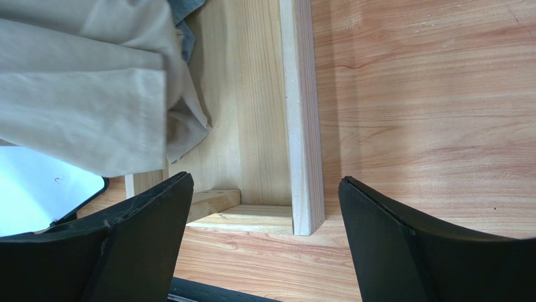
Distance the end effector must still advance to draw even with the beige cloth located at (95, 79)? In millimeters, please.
That'd be 107 mm.

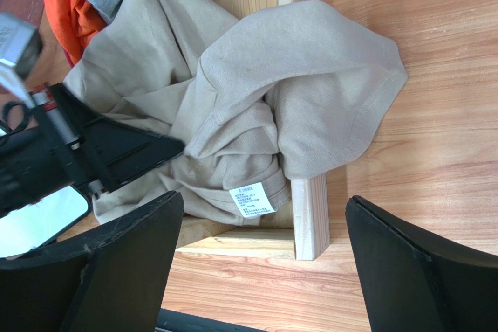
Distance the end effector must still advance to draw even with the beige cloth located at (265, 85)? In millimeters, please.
That'd be 101 mm.

